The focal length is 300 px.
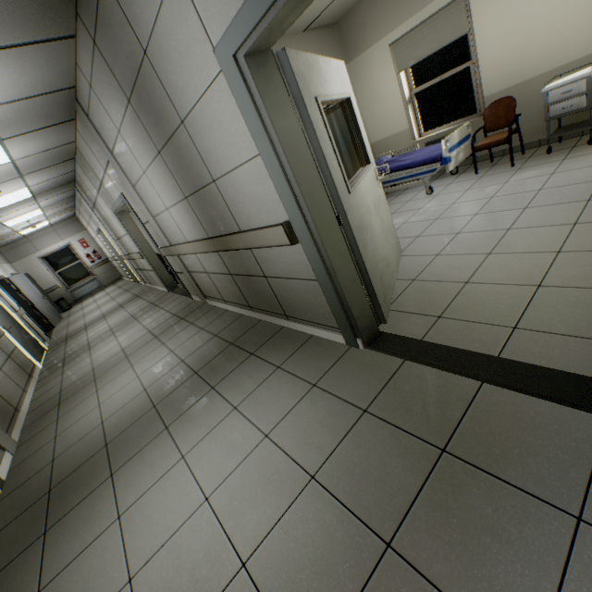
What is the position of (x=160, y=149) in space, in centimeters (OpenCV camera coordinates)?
(-136, -147, 297)

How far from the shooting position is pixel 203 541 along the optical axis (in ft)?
5.27

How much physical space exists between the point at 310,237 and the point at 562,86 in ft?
14.5

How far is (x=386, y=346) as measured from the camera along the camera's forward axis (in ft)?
7.43

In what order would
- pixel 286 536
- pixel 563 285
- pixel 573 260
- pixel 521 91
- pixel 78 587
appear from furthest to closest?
pixel 521 91 → pixel 573 260 → pixel 563 285 → pixel 78 587 → pixel 286 536

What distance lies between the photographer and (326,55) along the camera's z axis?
5.81m

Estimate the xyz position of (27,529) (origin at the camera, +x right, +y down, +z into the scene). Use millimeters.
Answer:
(-2066, 1795, 2275)

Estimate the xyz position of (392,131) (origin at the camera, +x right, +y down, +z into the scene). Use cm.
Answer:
(206, -349, 630)

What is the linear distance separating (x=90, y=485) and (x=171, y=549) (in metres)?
1.25

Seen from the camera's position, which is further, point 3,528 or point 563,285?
point 3,528

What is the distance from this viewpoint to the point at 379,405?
6.13 ft

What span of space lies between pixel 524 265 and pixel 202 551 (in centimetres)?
298

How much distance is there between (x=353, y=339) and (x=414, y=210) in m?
3.22

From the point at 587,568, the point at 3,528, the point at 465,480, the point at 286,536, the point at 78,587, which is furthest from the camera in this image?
the point at 3,528

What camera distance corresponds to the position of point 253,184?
2182mm

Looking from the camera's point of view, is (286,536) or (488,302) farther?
(488,302)

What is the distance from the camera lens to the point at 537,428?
1386 mm

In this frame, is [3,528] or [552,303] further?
[3,528]

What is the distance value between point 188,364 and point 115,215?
4.76 meters

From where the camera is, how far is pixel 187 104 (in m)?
2.19

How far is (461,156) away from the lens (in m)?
4.73

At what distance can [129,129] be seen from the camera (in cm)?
325

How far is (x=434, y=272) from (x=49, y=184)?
8443 mm
